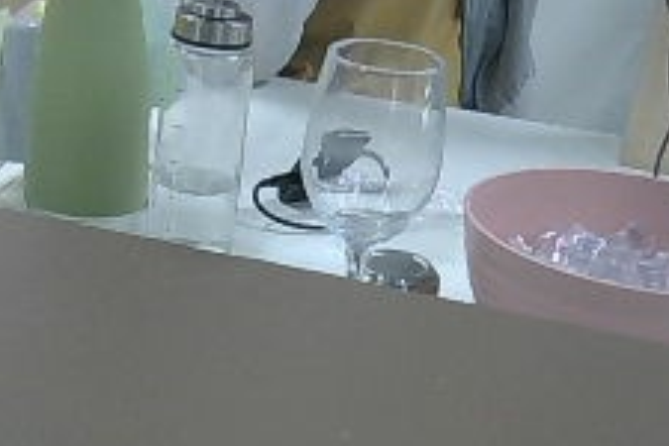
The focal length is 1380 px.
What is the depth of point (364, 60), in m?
0.752
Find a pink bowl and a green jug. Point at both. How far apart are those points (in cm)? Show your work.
Pink bowl: at (524, 203), depth: about 88.1 cm
Green jug: at (87, 159), depth: about 76.3 cm
Gap in the image plane: about 26.2 cm
Depth gap = 88.1 - 76.3 = 11.8 cm
Straight-line distance = sqrt(gap in the image plane^2 + depth gap^2) = sqrt(26.2^2 + 11.8^2) = 28.7 cm
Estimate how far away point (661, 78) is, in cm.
118.4
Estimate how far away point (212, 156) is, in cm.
92.5
